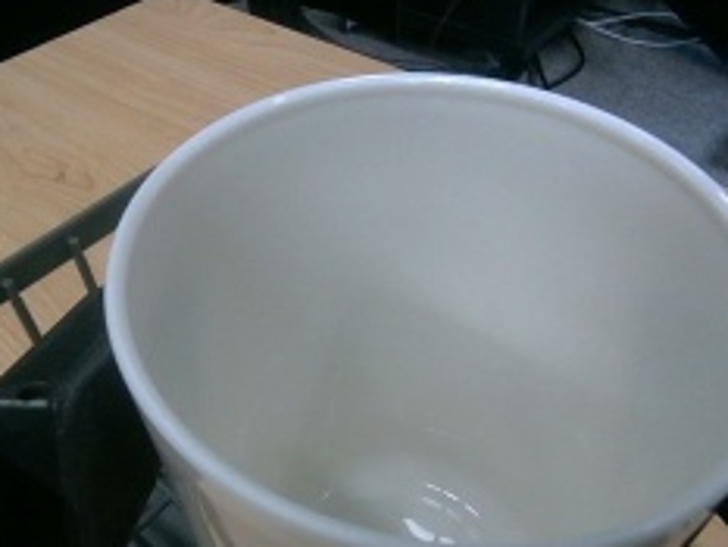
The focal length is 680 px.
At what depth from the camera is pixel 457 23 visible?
146.8 cm

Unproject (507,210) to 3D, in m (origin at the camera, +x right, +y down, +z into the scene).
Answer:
(0.021, -0.009, 0.099)

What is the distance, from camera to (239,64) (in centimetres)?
44.7

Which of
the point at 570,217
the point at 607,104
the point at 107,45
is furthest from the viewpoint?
the point at 607,104

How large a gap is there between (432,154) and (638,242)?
30mm

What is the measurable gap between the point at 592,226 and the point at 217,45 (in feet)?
1.39

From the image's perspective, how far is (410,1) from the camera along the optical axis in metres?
1.40

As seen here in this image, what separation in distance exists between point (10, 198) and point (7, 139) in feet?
0.20

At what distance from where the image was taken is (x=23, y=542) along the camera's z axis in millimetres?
68

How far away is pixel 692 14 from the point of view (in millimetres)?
1558

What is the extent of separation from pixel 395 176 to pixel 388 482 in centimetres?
7.0

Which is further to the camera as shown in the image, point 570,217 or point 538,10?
point 538,10

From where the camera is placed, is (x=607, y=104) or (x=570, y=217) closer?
(x=570, y=217)

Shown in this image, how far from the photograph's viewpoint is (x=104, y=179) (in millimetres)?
358

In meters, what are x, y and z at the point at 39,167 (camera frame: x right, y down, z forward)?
(-0.178, -0.058, 0.367)

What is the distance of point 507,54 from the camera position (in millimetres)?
1537

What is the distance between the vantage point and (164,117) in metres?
0.40

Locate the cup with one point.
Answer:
(451, 332)
